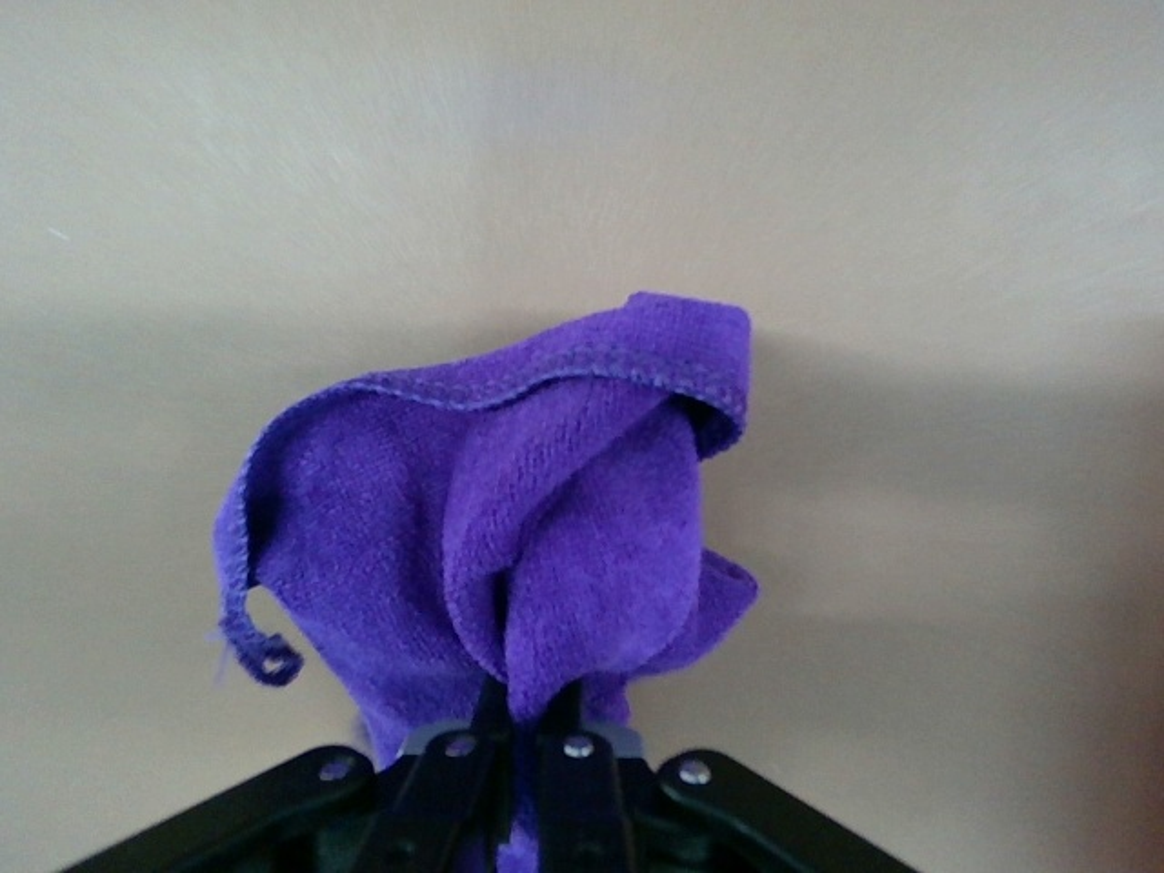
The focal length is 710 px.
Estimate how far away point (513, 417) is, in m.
0.136
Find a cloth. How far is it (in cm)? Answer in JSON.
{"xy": [459, 522], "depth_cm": 13.5}
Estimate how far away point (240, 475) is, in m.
0.148
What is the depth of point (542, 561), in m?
0.132
